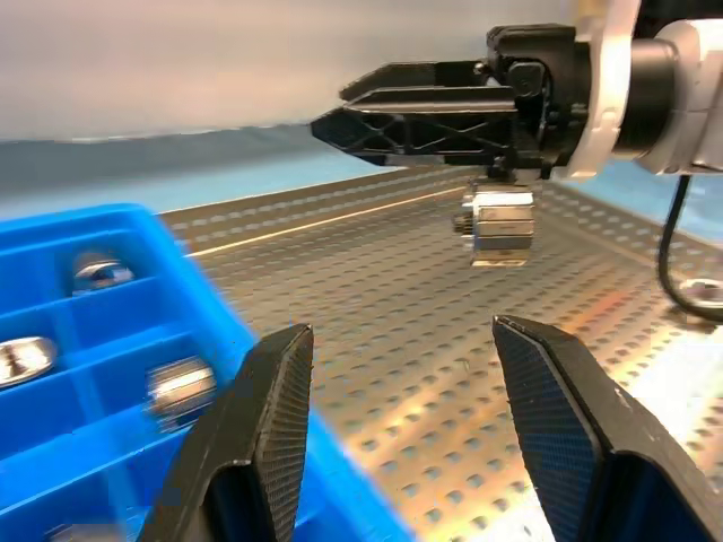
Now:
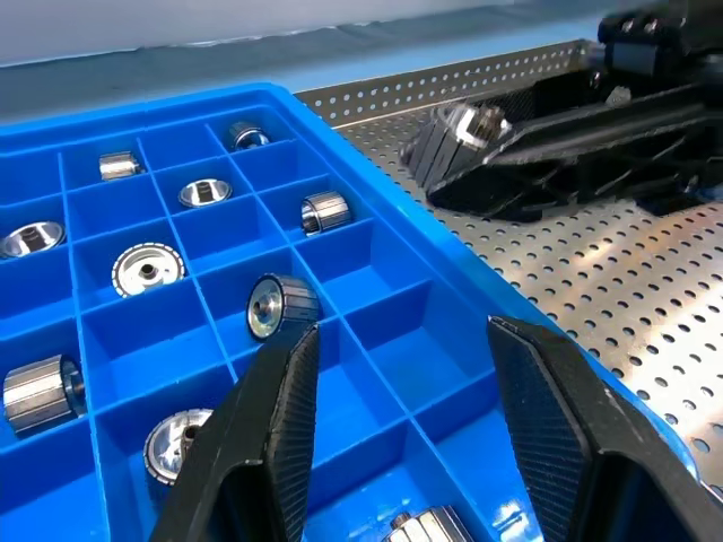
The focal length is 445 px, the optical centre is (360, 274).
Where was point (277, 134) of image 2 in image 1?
[138, 267]
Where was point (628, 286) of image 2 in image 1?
hidden
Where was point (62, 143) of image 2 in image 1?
out of view
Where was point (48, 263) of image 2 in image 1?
out of view
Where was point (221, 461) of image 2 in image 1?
on the gripper
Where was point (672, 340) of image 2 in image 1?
hidden
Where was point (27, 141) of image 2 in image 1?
out of view
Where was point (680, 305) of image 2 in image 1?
hidden
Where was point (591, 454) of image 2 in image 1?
on the gripper
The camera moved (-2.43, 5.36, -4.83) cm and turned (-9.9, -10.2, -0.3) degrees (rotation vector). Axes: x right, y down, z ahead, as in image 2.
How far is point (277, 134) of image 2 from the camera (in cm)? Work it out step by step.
Same point in image 1: (138, 267)
Lens distortion: small
With the camera's turn undone = (138, 267) rotated by (9.9, 10.2, 0.3) degrees = (227, 191)
Parallax in y = 191 − 134 = 57 px
Pixels from centre = 191 − 274 = -83 px
Depth = (focal length × move down − pixels from centre × move ahead) / parallax = (445 × 5.36 − (-83) × (-4.83)) / 57 = (2385.2 − 400.89) / 57 = 1984.31 / 57 = 34.8 cm
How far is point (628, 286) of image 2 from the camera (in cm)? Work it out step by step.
Same point in image 1: hidden, so can't triangulate
Depth ≈ 32.0 cm
